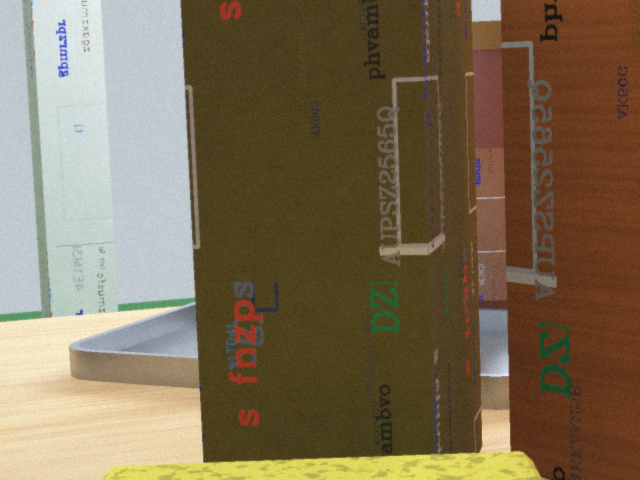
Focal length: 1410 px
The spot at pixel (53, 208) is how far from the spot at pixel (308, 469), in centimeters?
149.3 centimetres
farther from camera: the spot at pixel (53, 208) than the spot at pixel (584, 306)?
yep
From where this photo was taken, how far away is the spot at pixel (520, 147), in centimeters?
41.9 centimetres
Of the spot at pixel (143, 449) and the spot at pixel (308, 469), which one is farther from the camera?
the spot at pixel (143, 449)
